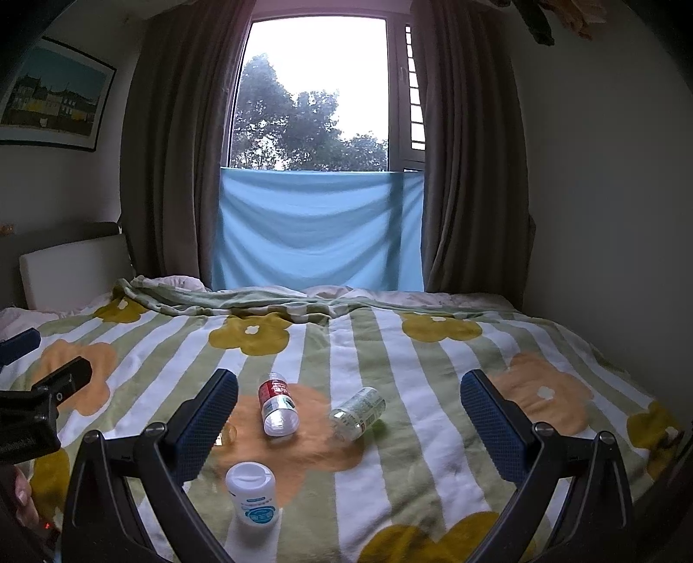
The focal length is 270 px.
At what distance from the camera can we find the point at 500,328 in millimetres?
690

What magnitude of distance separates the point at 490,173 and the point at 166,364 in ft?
4.750

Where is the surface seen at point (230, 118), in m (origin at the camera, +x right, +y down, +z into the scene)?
(-0.591, -0.897, 1.040)

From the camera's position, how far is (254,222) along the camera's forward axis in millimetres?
1228

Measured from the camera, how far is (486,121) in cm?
95.7

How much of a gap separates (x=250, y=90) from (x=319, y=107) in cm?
40.8

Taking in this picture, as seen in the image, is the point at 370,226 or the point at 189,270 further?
the point at 370,226

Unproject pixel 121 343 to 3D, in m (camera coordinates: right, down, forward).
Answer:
(-0.615, 0.132, 0.527)

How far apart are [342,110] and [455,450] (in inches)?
57.34

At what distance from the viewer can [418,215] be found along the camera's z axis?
1.264 m

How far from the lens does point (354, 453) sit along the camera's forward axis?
1.190 feet

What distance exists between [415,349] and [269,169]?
1.105 metres

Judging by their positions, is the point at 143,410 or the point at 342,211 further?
the point at 342,211

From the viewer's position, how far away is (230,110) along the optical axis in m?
1.019

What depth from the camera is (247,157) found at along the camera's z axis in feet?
3.842

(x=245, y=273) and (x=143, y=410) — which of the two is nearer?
(x=143, y=410)

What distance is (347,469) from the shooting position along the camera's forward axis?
1.086ft
